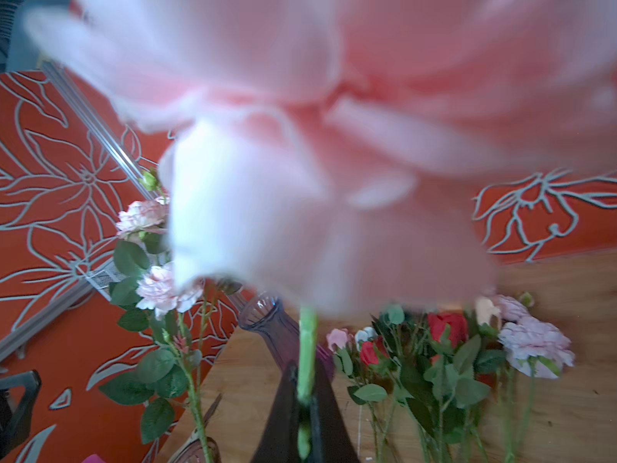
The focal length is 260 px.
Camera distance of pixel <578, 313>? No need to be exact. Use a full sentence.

The picture puts pixel <578, 313> at a depth of 0.41 metres.

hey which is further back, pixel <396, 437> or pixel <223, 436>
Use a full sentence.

Of pixel <396, 437> and pixel <223, 436>, the one with the larger depth is pixel <223, 436>.

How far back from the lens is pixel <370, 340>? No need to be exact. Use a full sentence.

Pixel <370, 340> appears at a camera distance of 0.54 metres.

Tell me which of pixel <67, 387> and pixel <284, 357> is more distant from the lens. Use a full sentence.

In terms of distance to the camera, between pixel <67, 387> and pixel <284, 357> the larger belongs to pixel <67, 387>.

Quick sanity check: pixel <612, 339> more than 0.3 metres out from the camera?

yes

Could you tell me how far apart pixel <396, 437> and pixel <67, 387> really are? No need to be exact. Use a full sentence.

The actual distance between pixel <396, 437> and pixel <67, 387> is close to 0.74 metres.

